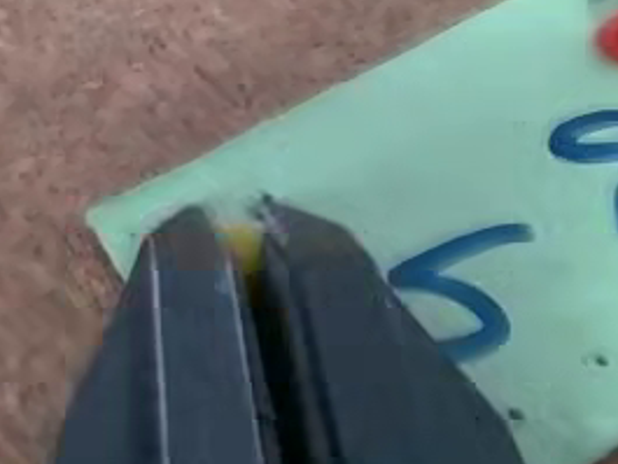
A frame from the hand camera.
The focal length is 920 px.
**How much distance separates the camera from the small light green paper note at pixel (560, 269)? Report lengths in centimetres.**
10.9 cm

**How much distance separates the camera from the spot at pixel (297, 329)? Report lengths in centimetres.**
7.8 cm

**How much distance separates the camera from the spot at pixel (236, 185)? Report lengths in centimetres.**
11.2 cm

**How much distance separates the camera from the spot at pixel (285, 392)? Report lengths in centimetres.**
7.5 cm

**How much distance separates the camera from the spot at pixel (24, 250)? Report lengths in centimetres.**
10.7 cm

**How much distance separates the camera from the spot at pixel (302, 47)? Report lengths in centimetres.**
12.4 cm

